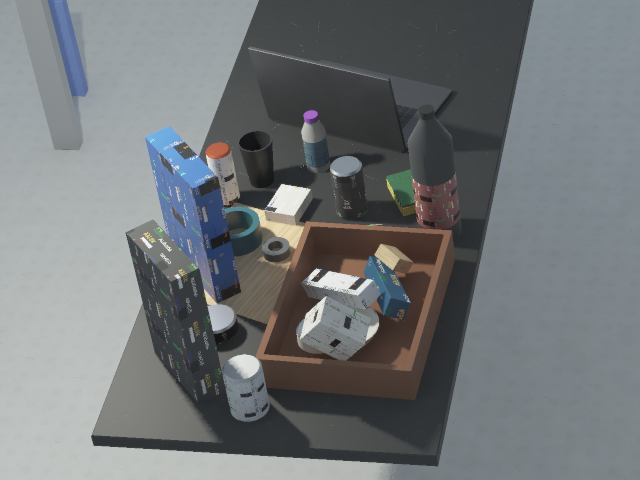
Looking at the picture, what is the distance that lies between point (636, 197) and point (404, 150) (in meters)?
1.42

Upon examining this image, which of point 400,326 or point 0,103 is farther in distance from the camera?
point 0,103

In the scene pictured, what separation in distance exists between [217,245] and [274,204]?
0.950ft

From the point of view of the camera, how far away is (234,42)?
20.800 feet

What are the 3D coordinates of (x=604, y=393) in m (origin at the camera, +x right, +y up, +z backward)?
(0.705, -0.380, -4.958)

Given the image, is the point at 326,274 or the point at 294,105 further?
the point at 294,105

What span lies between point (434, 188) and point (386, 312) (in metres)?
0.30

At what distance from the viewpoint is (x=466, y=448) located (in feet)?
15.99

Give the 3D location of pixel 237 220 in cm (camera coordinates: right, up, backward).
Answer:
(-17.1, 4.0, -414.9)

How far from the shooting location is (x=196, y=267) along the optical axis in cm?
360.3

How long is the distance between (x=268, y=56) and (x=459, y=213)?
1.857 feet

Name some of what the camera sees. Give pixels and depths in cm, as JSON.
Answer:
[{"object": "box", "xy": [194, 211], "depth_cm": 385.5}]

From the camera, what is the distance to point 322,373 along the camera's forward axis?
3728 mm

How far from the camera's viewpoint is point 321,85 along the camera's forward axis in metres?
4.25

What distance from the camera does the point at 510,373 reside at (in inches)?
198.91

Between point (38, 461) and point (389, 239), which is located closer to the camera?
point (389, 239)

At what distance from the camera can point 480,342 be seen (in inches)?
202.84

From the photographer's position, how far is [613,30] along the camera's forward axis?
6.13m
